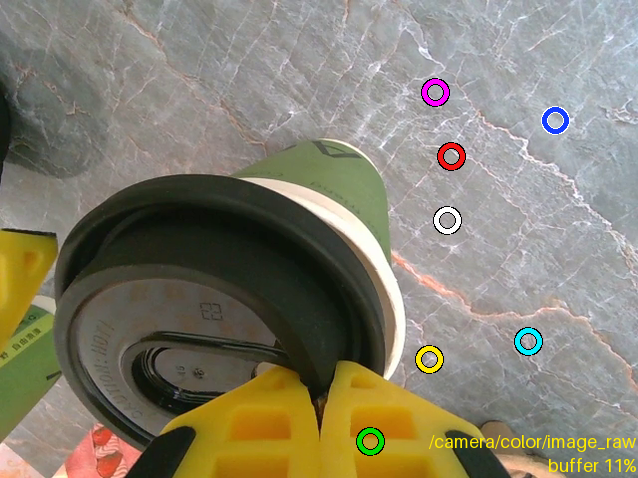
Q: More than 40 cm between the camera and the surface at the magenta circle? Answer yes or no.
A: no
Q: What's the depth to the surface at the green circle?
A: 6.0 cm, roughly.
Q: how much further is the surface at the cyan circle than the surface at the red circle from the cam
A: It's 3.6 cm deeper.
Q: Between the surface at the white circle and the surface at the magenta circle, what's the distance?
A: approx 6.5 cm
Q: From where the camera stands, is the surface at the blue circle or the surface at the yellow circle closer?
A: The surface at the blue circle, I think.
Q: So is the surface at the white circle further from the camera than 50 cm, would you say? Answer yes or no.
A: no
